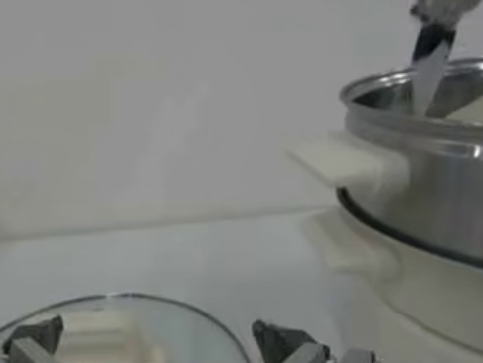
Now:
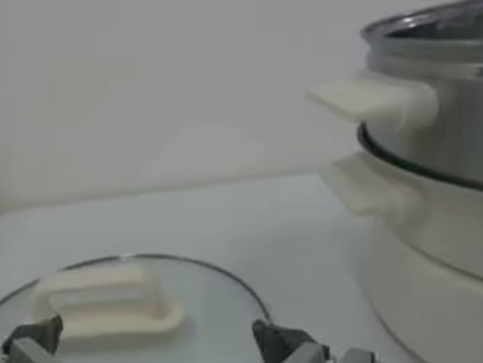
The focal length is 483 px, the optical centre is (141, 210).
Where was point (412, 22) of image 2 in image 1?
[388, 81]
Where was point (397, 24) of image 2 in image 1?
[374, 83]
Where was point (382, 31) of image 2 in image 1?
[361, 89]
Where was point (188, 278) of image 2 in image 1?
[171, 321]
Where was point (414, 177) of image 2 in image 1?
[389, 240]
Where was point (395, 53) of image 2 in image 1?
[371, 120]
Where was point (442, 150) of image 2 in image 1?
[415, 216]
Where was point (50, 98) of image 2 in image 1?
[39, 134]
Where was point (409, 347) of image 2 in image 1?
out of view
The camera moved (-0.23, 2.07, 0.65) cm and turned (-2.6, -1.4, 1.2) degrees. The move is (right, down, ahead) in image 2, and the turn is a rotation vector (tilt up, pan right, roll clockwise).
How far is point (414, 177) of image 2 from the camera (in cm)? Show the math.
Match in image 1: (389, 240)
Lens distortion: small
With the camera's turn undone = (389, 240) rotated by (2.6, 1.4, -1.2) degrees = (404, 213)
Disparity in y = 213 - 177 = 36 px
Pixels from centre = 213 - 210 = 3 px
Depth = (focal length * move down - pixels from centre * move ahead) / disparity = (483 * 2.07 - 3 * 0.65) / 36 = (999.81 - 1.95) / 36 = 997.86 / 36 = 27.7 cm
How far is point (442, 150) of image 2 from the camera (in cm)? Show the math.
Match in image 1: (415, 216)
Lens distortion: small
With the camera's turn undone = (415, 216) rotated by (2.6, 1.4, -1.2) degrees = (431, 188)
Disparity in y = 188 - 150 = 38 px
Pixels from centre = 188 - 210 = -22 px
Depth = (focal length * move down - pixels from centre * move ahead) / disparity = (483 * 2.07 - (-22) * 0.65) / 38 = (999.81 - (-14.3)) / 38 = 1014.11 / 38 = 26.7 cm
